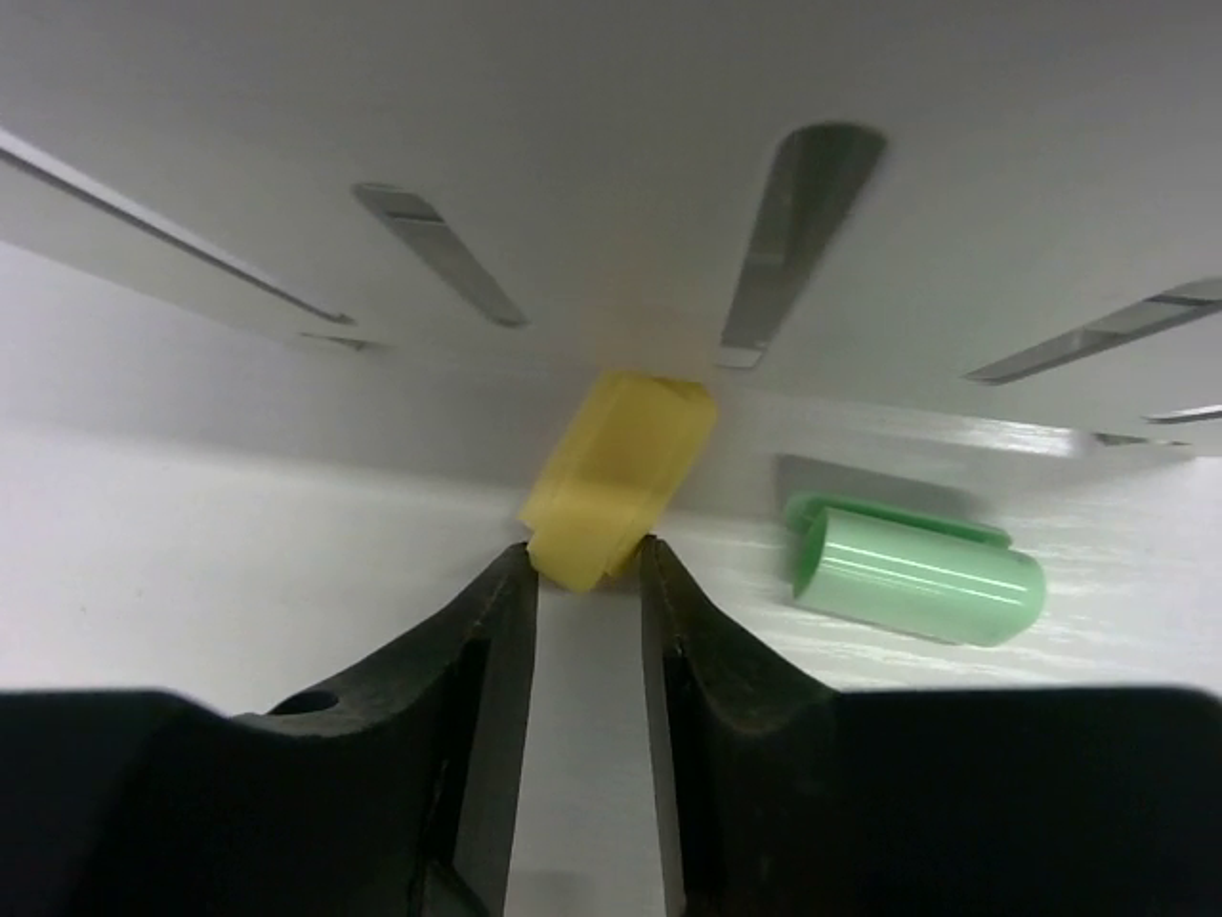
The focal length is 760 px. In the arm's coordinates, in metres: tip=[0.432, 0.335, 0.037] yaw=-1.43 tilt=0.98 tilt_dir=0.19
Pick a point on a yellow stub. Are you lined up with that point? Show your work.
Yellow stub: pixel (613, 474)
Spot straight below the gripper: (588, 562)
Gap right in the picture: about 0.006 m
Gap up in the picture: about 0.016 m
Picture right, in the arm's axes = (cos(yaw), sin(yaw)) = (cos(-1.43), sin(-1.43)) = (0.140, -0.990)
Picture up, in the arm's axes = (-sin(yaw), cos(yaw)) = (0.990, 0.140)
Move = gap right * picture right + gap up * picture up = 0.006 * (0.140, -0.990) + 0.016 * (0.990, 0.140) = (0.017, -0.004) m
Target = tip + move = (0.432, 0.335) + (0.017, -0.004) = (0.449, 0.331) m
Distance to move = sqrt(0.017^2 + (-0.004)^2) = 0.017 m
Lined up (within 0.02 m)? 0.017 < 0.02, so yes
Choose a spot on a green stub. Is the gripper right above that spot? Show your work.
Green stub: pixel (911, 566)
Spot straight below the gripper: (588, 562)
Gap right in the picture: about 0.058 m
Gap up in the picture: about -0.001 m
Picture right, in the arm's axes = (cos(yaw), sin(yaw)) = (cos(-1.43), sin(-1.43)) = (0.140, -0.990)
Picture up, in the arm's axes = (-sin(yaw), cos(yaw)) = (0.990, 0.140)
Move = gap right * picture right + gap up * picture up = 0.058 * (0.140, -0.990) + (-0.001) * (0.990, 0.140) = (0.007, -0.058) m
Target = tip + move = (0.432, 0.335) + (0.007, -0.058) = (0.439, 0.277) m
Distance to move = sqrt(0.007^2 + (-0.058)^2) = 0.058 m
Lined up (within 0.02 m)? 0.058 >= 0.02, so no
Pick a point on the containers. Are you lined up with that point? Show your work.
Containers: pixel (575, 172)
Spot straight below the gripper: (588, 562)
Gap right in the picture: about 0.013 m
Gap up in the picture: about 0.027 m
Picture right, in the arm's axes = (cos(yaw), sin(yaw)) = (cos(-1.43), sin(-1.43)) = (0.140, -0.990)
Picture up, in the arm's axes = (-sin(yaw), cos(yaw)) = (0.990, 0.140)
Move = gap right * picture right + gap up * picture up = 0.013 * (0.140, -0.990) + 0.027 * (0.990, 0.140) = (0.029, -0.009) m
Target = tip + move = (0.432, 0.335) + (0.029, -0.009) = (0.461, 0.326) m
Distance to move = sqrt(0.029^2 + (-0.009)^2) = 0.030 m
Lined up (within 0.02 m)? 0.030 >= 0.02, so no
